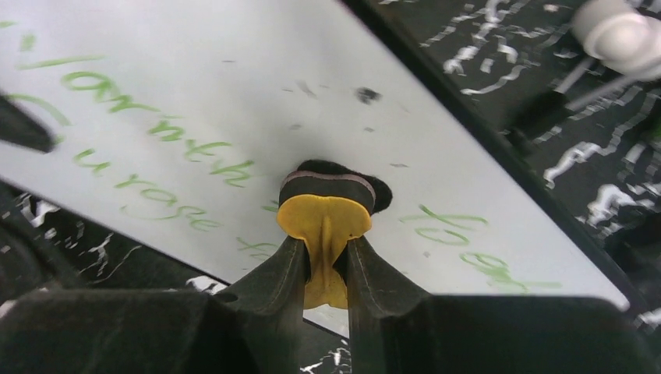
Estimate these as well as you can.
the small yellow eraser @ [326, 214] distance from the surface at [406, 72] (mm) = 54
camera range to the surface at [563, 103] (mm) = 245
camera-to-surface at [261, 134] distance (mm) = 120
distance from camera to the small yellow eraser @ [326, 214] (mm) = 120
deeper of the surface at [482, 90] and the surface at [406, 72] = surface at [482, 90]
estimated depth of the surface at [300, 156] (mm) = 125
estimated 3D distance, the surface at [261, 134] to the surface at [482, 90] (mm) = 225
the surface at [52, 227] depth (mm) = 272
